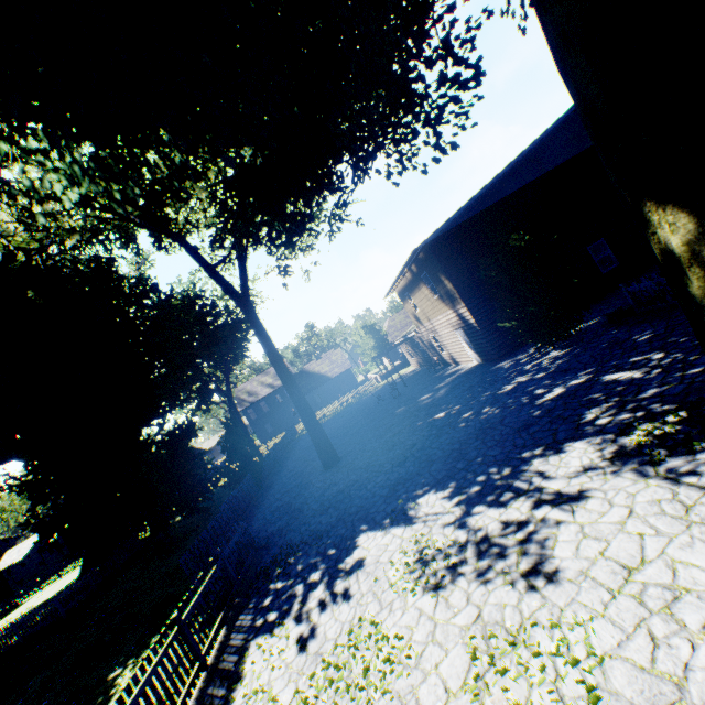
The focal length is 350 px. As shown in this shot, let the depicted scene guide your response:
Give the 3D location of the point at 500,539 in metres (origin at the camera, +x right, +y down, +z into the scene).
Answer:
(2.43, 3.06, 5.77)

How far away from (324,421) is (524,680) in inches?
1380

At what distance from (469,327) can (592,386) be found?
9716 mm

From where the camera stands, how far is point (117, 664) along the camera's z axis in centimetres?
972

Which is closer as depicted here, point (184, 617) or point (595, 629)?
point (595, 629)

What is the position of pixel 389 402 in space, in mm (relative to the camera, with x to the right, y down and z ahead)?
(2632, 3575, 25141)

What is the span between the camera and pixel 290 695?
5.20 m

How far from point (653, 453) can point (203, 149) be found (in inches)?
586

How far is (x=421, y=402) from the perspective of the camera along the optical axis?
750 inches

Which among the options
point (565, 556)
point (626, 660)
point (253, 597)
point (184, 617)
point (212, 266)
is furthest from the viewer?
point (212, 266)

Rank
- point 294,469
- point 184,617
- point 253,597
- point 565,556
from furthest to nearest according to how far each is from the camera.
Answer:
point 294,469 > point 253,597 > point 184,617 > point 565,556

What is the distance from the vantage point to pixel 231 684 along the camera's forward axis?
20.3ft

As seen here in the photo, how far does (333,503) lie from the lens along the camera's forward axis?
11930 millimetres

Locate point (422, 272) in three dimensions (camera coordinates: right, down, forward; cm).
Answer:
(405, -462, 2039)

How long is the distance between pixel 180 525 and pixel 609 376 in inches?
1235

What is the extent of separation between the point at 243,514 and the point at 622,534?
16.9 meters

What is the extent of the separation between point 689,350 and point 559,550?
6.32 meters

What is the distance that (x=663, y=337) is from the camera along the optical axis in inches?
370

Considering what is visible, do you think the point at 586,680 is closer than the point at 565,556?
Yes

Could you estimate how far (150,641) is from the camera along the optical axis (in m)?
9.91

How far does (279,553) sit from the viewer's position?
10.5 m

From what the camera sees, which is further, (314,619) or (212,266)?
(212,266)

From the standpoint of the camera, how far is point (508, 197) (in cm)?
1814
